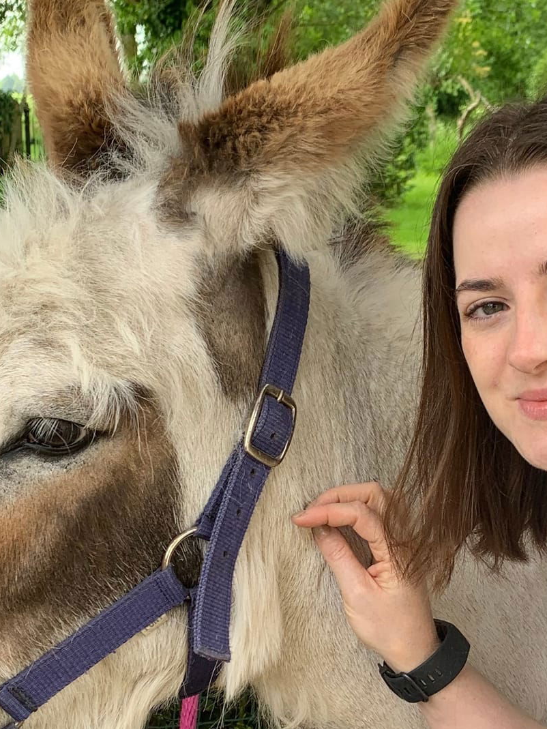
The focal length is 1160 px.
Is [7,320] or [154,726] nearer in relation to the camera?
[7,320]

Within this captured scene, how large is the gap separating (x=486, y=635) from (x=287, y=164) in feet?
2.57

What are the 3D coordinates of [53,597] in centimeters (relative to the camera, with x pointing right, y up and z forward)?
(-29, -31, 154)

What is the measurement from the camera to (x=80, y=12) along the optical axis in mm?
2096

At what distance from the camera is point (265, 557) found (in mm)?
1662

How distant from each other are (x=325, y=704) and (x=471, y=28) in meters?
20.5

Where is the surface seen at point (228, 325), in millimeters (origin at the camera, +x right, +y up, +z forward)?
(-61, 51, 1662)

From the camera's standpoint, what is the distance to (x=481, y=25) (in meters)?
21.7

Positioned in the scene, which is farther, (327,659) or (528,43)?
(528,43)

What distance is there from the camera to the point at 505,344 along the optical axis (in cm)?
139

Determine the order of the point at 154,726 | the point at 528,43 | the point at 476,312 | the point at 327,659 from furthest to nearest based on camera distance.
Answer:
the point at 528,43
the point at 154,726
the point at 327,659
the point at 476,312

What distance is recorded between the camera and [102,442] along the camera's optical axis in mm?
1557

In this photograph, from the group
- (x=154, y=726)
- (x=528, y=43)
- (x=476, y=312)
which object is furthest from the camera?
(x=528, y=43)

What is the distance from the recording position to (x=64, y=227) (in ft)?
5.45

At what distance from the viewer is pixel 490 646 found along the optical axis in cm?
178

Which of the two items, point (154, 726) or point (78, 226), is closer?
point (78, 226)

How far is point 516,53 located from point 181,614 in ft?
94.1

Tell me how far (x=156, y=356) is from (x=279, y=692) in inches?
23.1

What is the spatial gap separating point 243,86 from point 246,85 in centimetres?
8

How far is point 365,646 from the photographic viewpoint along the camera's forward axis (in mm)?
1748

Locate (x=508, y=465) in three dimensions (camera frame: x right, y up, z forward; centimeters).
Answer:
(34, -15, 164)

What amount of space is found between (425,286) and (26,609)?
691mm

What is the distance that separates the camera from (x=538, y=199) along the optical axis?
1.37 m
